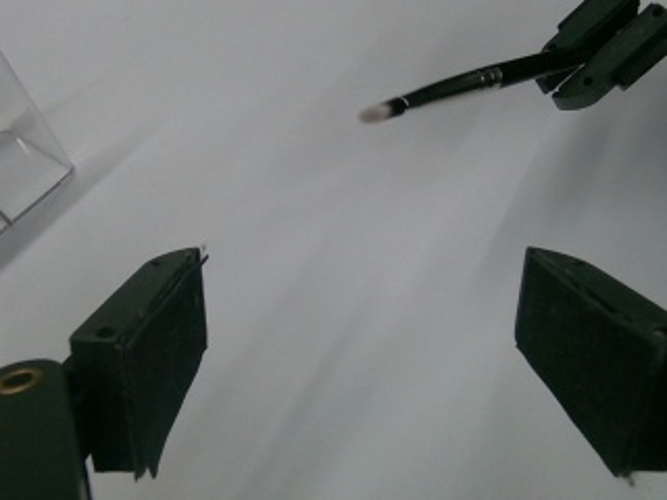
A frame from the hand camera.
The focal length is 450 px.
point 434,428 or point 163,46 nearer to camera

Point 434,428

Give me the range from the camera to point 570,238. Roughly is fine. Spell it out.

Twenty-three centimetres

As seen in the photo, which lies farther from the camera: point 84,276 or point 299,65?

Point 299,65

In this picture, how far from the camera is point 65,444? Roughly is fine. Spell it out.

Five centimetres

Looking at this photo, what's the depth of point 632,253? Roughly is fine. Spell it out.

Twenty-two centimetres

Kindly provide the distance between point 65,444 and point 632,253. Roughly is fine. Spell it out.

Twenty-five centimetres

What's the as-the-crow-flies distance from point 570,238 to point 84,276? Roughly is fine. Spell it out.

Twenty-three centimetres

